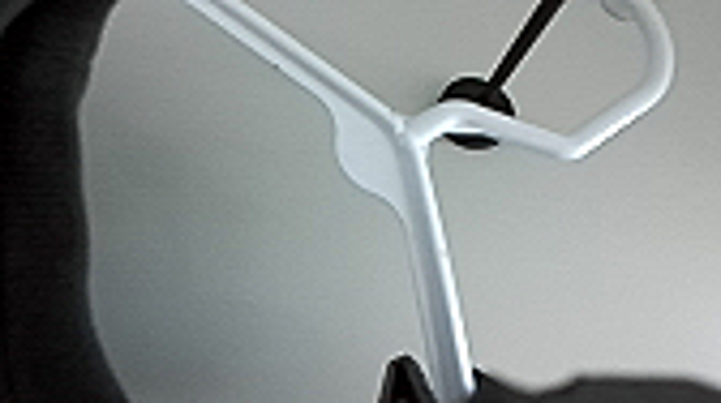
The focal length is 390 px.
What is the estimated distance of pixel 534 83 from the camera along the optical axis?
0.212 m
